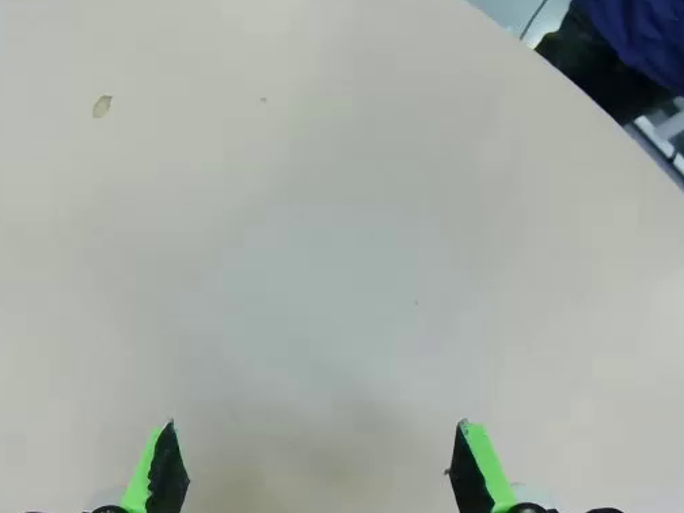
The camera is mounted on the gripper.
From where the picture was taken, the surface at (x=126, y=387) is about 22.8 cm away.
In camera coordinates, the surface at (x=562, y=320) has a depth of 28.7 cm.
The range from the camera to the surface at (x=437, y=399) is 25.9 cm.
